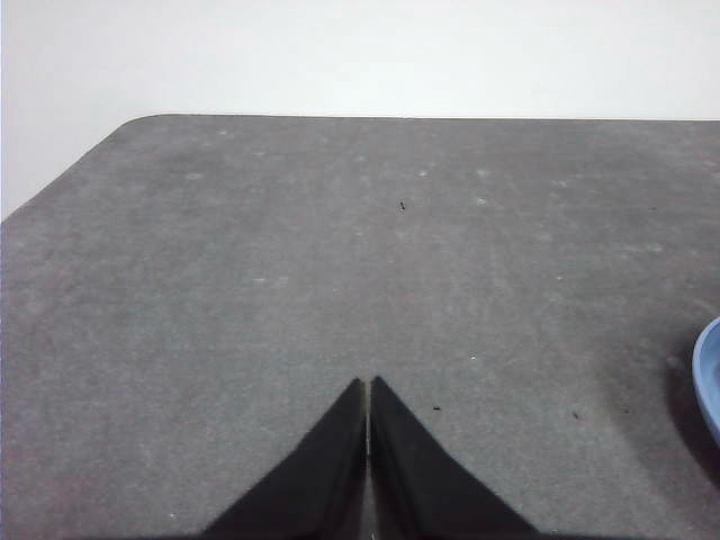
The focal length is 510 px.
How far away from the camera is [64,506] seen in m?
0.223

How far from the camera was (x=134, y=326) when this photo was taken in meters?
0.328

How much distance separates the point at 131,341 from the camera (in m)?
0.316

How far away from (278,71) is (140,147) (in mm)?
207

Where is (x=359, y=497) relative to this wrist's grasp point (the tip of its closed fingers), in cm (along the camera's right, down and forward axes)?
(-0.3, 1.9, -1.3)

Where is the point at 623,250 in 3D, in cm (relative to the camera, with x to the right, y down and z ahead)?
(20.9, -1.7, 42.1)

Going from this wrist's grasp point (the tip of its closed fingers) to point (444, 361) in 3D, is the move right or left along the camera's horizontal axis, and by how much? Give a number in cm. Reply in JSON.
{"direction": "right", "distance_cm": 4.5}

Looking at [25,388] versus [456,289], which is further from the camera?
[456,289]

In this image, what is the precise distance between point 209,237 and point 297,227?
73mm

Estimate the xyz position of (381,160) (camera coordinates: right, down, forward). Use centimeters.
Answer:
(1.5, -12.6, 58.4)

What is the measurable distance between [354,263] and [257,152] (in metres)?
0.270

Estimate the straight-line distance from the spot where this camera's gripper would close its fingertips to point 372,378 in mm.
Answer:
172

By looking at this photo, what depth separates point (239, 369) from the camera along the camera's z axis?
297 mm

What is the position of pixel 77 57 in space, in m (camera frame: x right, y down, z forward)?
(-0.375, -0.274, 0.660)

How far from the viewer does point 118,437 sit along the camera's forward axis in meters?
0.255

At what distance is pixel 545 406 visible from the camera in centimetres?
27.7

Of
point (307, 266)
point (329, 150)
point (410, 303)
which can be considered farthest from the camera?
point (329, 150)

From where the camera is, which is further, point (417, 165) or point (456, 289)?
point (417, 165)

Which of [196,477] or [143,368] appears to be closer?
[196,477]

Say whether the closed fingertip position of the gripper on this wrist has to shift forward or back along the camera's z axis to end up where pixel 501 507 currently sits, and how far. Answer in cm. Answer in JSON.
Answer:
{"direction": "back", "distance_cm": 5.1}

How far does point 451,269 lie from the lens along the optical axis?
15.41 inches

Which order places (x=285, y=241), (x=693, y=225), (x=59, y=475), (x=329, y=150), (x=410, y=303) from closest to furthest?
(x=59, y=475)
(x=410, y=303)
(x=285, y=241)
(x=693, y=225)
(x=329, y=150)

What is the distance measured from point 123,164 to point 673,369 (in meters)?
0.542

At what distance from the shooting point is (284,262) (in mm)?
396

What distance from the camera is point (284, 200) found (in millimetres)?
490

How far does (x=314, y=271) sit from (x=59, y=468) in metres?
0.202

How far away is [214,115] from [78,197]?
0.277 m
